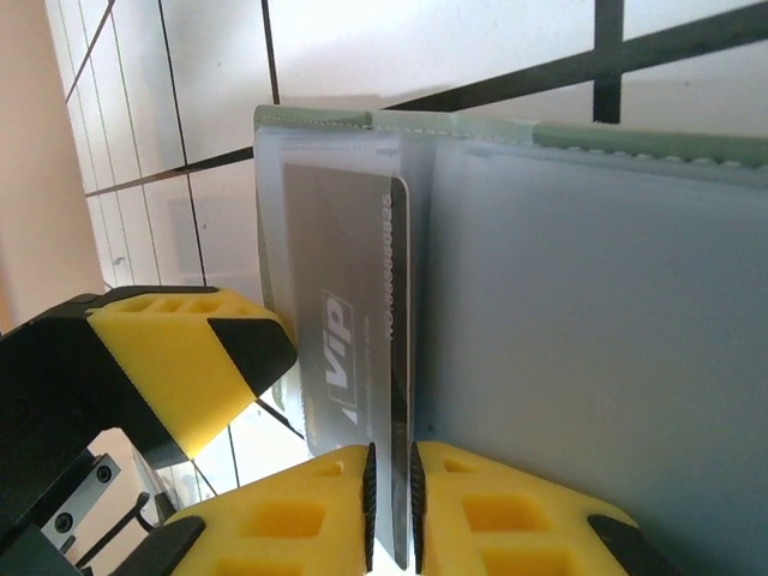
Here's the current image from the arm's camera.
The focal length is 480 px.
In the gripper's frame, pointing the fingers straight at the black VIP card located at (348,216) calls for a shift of 1.0 cm to the left and 4.2 cm up.
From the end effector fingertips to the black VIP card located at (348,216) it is 5.2 cm.
